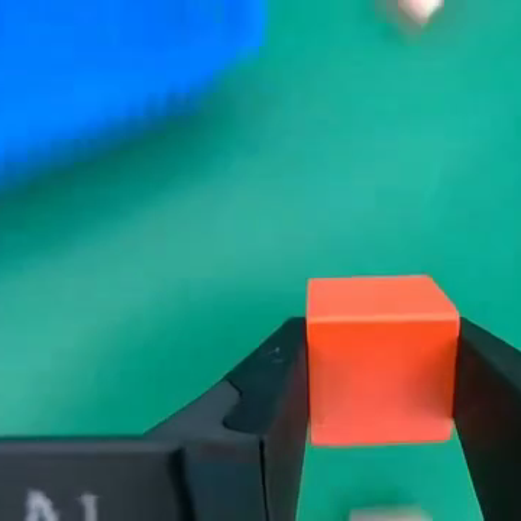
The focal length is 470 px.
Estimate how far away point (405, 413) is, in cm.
9.8
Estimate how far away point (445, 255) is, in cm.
21.7
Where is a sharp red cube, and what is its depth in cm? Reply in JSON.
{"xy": [381, 359], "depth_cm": 9.5}
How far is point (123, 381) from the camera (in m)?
0.169
